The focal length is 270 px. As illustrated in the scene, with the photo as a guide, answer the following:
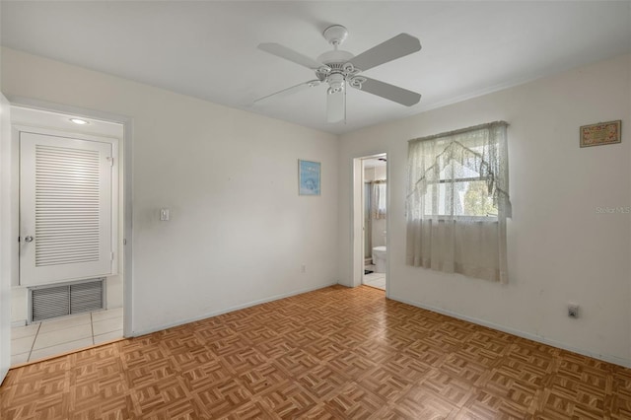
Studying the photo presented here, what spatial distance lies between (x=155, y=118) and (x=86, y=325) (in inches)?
95.2

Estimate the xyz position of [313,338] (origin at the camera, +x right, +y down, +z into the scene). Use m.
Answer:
(-0.02, 1.26, 2.67)

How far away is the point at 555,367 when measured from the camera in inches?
85.4

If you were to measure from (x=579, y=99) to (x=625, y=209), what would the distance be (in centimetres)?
99

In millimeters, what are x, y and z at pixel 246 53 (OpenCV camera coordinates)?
(-548, -1250, 2189)

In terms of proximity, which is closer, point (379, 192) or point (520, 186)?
point (520, 186)

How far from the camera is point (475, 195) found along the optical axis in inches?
116

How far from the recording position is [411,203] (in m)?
3.52

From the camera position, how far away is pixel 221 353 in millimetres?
2408

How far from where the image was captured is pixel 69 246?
10.9ft

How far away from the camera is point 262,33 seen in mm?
1929

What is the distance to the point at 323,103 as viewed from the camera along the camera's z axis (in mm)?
3199

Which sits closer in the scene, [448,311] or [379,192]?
[448,311]

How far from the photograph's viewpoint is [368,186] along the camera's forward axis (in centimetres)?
643

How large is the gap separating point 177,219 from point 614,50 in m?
4.13

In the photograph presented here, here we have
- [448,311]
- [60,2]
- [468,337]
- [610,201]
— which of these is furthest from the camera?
[448,311]

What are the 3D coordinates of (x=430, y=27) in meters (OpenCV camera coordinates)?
(0.78, -1.24, 1.86)

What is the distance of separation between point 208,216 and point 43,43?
75.6 inches

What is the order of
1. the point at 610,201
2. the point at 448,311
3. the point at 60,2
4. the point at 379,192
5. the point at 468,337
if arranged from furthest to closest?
the point at 379,192, the point at 448,311, the point at 468,337, the point at 610,201, the point at 60,2

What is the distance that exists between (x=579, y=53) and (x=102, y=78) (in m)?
4.07

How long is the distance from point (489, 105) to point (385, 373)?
2800 mm

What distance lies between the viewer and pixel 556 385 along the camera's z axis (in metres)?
1.95

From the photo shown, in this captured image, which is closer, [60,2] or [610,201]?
[60,2]
